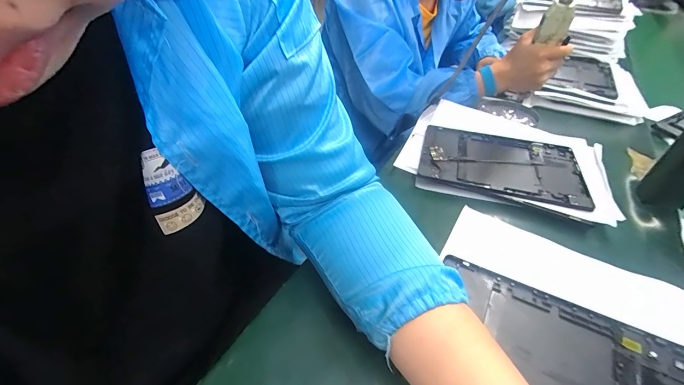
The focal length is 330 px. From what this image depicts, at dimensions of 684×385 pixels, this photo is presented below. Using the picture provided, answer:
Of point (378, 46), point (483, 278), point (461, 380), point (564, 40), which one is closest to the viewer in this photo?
point (461, 380)

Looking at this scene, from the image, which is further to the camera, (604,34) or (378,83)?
(604,34)

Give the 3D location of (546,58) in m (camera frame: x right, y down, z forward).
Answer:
(0.342, -0.224, 0.550)

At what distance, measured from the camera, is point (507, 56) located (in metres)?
0.60

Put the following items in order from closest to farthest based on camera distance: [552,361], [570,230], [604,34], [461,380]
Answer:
[461,380] → [552,361] → [570,230] → [604,34]

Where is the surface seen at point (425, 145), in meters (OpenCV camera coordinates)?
(0.140, -0.079, 0.549)

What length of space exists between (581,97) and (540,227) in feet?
1.37

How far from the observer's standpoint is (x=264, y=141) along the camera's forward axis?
0.30 metres

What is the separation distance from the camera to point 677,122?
2.203 ft

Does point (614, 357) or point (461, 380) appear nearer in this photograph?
point (461, 380)

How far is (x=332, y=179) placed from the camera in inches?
13.03

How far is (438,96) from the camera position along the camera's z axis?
60.7cm

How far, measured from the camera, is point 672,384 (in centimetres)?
28.9

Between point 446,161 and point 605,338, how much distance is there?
0.29 m

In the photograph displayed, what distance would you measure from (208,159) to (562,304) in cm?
37.3

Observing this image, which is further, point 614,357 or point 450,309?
point 614,357

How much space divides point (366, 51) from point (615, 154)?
19.22 inches

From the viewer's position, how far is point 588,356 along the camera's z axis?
0.31m

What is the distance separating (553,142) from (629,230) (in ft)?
0.62

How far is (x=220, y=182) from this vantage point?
0.904 ft

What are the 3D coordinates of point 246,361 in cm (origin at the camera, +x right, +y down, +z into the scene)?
(-8.7, 15.3, 29.8)

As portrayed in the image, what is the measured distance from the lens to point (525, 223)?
433mm

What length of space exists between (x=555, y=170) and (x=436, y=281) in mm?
353
